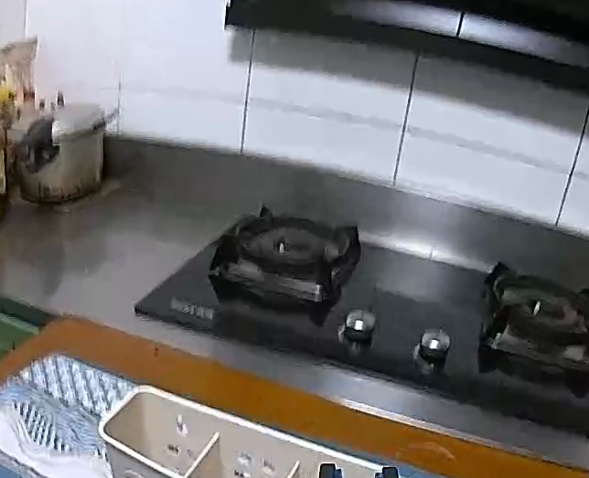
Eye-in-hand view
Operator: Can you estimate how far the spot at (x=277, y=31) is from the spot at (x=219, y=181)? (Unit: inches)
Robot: 13.3 in
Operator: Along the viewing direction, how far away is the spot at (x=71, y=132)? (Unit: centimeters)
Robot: 109.4 cm
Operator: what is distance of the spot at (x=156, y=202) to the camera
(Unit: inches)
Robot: 47.0 in
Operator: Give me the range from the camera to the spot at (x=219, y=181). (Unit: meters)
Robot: 1.194 m
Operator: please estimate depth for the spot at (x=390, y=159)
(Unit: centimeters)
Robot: 108.0 cm
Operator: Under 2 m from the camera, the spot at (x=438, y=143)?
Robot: Yes
